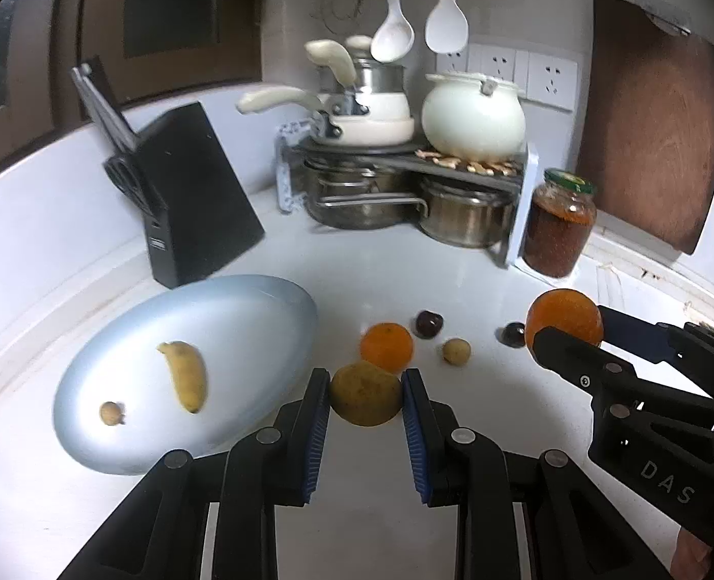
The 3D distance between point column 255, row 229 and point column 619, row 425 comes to 47.8 cm.
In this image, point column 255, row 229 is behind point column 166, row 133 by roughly 19.0 cm.
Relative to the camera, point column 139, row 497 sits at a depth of 4.7 cm.
